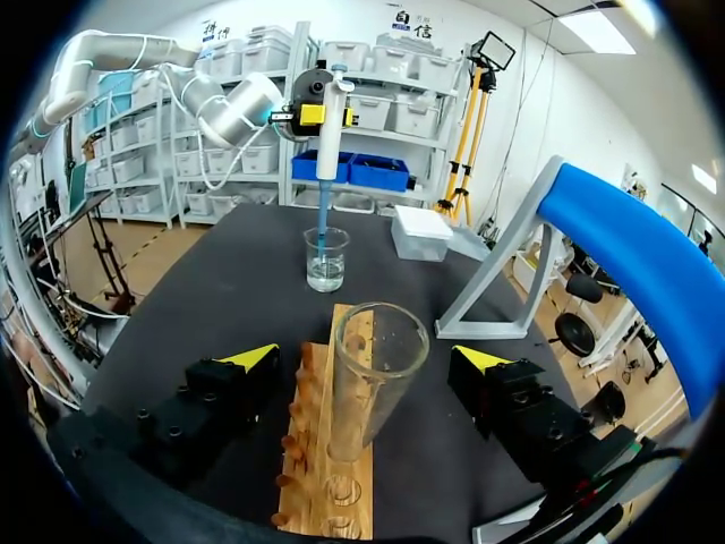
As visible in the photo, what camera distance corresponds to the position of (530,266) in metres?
1.729

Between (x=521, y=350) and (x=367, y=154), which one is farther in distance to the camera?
(x=367, y=154)

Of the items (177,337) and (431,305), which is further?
(431,305)

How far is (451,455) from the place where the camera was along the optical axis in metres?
0.176

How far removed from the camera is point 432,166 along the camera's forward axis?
198.5cm

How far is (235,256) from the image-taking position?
0.405 meters

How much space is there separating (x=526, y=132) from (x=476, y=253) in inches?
93.89

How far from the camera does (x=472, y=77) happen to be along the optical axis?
48.20 inches

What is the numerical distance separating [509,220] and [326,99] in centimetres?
278.7

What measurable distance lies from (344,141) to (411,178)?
0.755 meters

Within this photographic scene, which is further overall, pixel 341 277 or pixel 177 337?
pixel 341 277

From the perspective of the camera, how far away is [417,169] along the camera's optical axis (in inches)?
83.04

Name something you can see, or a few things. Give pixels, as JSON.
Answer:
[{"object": "clear test tube", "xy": [368, 375]}]

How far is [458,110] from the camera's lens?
4.316 ft

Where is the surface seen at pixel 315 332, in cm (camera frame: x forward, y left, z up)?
(29.8, 6.8, -8.8)

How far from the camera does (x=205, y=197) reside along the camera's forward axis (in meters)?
1.762

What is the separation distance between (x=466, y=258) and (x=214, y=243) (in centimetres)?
55.4

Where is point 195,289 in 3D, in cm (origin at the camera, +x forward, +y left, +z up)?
(31.6, 28.1, -4.0)
